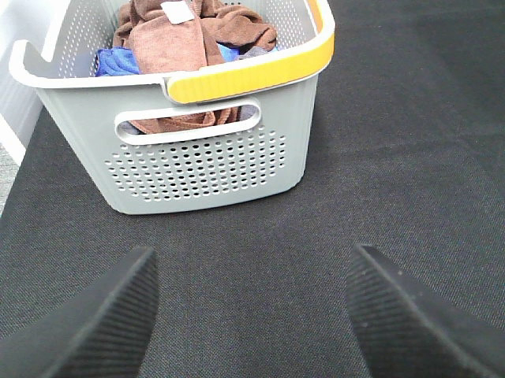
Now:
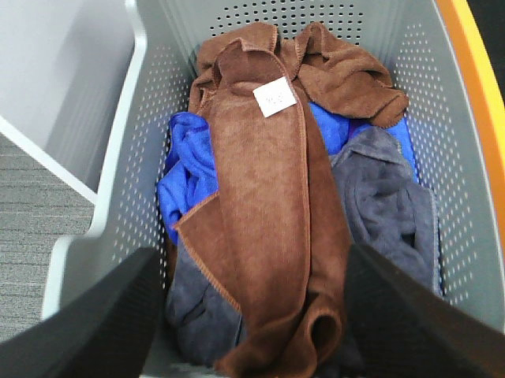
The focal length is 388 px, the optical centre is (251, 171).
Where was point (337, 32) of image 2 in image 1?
[223, 0]
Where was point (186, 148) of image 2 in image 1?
[111, 60]
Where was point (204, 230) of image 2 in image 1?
hidden
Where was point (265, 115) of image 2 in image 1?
[172, 22]
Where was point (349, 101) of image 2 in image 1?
[235, 32]
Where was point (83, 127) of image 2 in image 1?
[17, 85]
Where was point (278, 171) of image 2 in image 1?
[184, 54]
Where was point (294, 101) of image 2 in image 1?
[193, 17]
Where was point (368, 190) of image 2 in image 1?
hidden
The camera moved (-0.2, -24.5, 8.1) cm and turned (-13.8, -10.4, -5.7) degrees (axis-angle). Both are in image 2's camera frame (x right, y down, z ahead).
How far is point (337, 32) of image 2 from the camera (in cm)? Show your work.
In image 1: (223, 0)
Lens distortion: small
With the camera's turn undone = (223, 0) rotated by (13.8, 10.4, 5.7) degrees = (320, -128)
Parallax in y = -128 − 32 = -160 px
Pixels from centre = -128 − 171 = -299 px
Depth = (focal length × move down − pixels from centre × move ahead) / parallax = (388 × (-24.5) − (-299) × 8.1) / (-160) = (-9506 − (-2421.9)) / (-160) = -7084.1 / (-160) = 44.3 cm
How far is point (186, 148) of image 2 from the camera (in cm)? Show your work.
In image 1: (111, 60)
Lens distortion: small
With the camera's turn undone = (111, 60) rotated by (13.8, 10.4, 5.7) degrees = (193, -54)
Parallax in y = -54 − 148 = -202 px
Pixels from centre = -54 − 171 = -225 px
Depth = (focal length × move down − pixels from centre × move ahead) / parallax = (388 × (-24.5) − (-225) × 8.1) / (-202) = (-9506 − (-1822.5)) / (-202) = -7683.5 / (-202) = 38.0 cm
